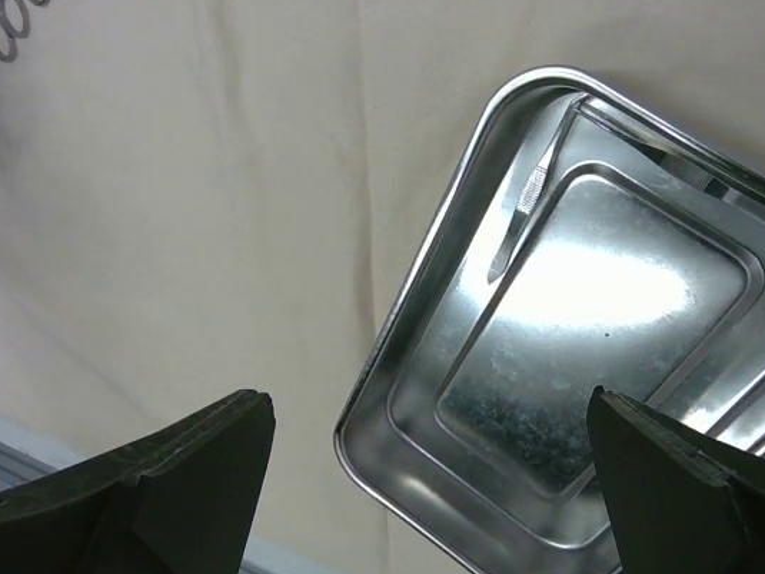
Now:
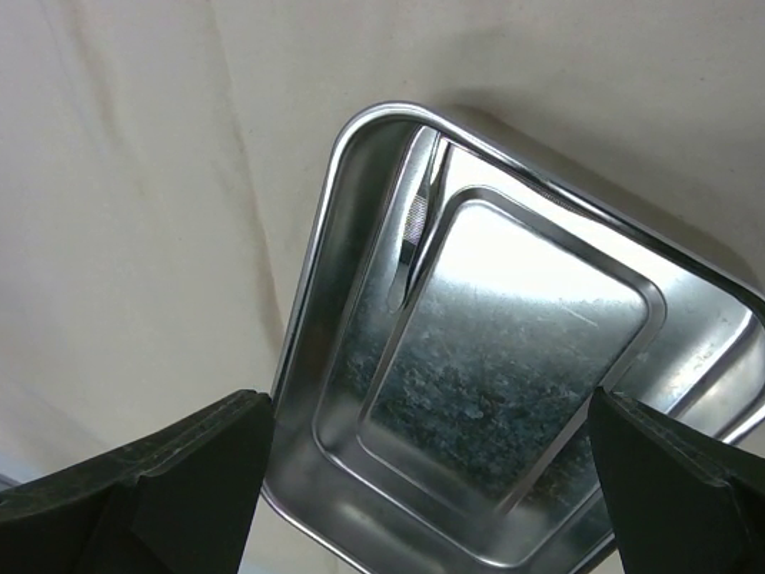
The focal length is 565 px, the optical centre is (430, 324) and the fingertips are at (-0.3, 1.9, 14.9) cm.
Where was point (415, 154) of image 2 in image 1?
[538, 129]
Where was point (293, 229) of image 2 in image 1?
[403, 200]
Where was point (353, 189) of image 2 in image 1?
[485, 156]
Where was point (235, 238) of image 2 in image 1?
[341, 209]
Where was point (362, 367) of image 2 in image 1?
[450, 338]
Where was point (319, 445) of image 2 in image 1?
[391, 421]
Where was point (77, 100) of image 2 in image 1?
[204, 75]
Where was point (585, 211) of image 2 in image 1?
[712, 173]
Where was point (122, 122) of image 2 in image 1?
[245, 95]
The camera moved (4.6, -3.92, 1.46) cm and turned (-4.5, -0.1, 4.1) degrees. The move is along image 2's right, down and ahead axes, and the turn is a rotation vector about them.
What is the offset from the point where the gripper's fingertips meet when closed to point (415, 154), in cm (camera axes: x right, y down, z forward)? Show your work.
Match in image 1: (538, 129)
Lens distortion: small
Corrected for the turn = (538, 129) rotated by (4.5, 0.1, -4.1) degrees = (526, 70)
Shift in x = 526 − 415 = 111 px
Pixels from centre = 526 − 430 = 96 px
Depth = (focal length × move right − pixels from centre × move ahead) ÷ shift = (565 × 4.6 − 96 × 1.46) ÷ 111 = (2599 − 140.16) ÷ 111 = 2458.84 ÷ 111 = 22.2 cm
Right of the camera = (x − centre x) × depth ÷ focal length = (415 − 430) × 22.2 ÷ 565 = -0.6 cm
Down from the camera = (y − centre y) × depth ÷ focal length = (154 − 324) × 22.2 ÷ 565 = -6.7 cm
From the fingertips = (right, down, depth) − fingertips = (-0.6, -6.7, 22.2) − (-0.3, 1.9, 14.9) = (-0.3, -8.6, 7.3) cm
Between the fingers? no
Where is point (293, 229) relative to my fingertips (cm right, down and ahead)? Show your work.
Match in image 1: (403, 200)
Lens distortion: small
Corrected for the turn = (403, 200) rotated by (4.5, 0.1, -4.1) degrees = (393, 155)
Shift in x = 393 − 293 = 100 px
Pixels from centre = 393 − 430 = -37 px
Depth = (focal length × move right − pixels from centre × move ahead) ÷ shift = (565 × 4.6 − (-37) × 1.46) ÷ 100 = (2599 − (-54.02)) ÷ 100 = 2653.02 ÷ 100 = 26.5 cm
Right of the camera = (x − centre x) × depth ÷ focal length = (293 − 430) × 26.5 ÷ 565 = -6.4 cm
Down from the camera = (y − centre y) × depth ÷ focal length = (229 − 324) × 26.5 ÷ 565 = -4.5 cm
From the fingertips = (right, down, depth) − fingertips = (-6.4, -4.5, 26.5) − (-0.3, 1.9, 14.9) = (-6.1, -6.4, 11.6) cm
Between the fingers? no
